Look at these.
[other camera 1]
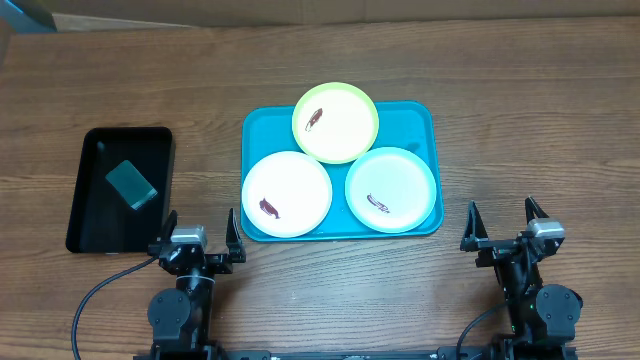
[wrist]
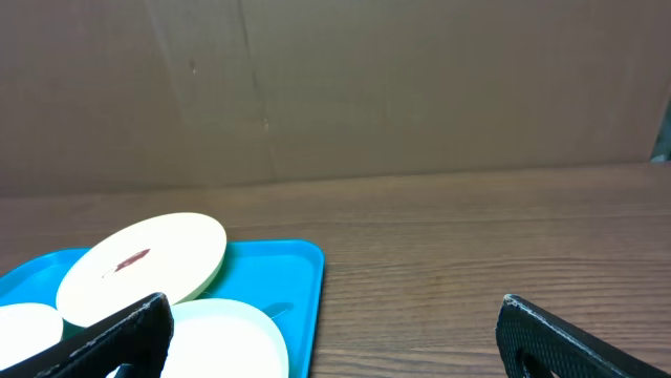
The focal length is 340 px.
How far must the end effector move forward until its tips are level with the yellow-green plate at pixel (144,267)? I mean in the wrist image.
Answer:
26.9 centimeters
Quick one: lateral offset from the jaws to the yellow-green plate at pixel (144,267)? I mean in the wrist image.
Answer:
23.7 centimeters left
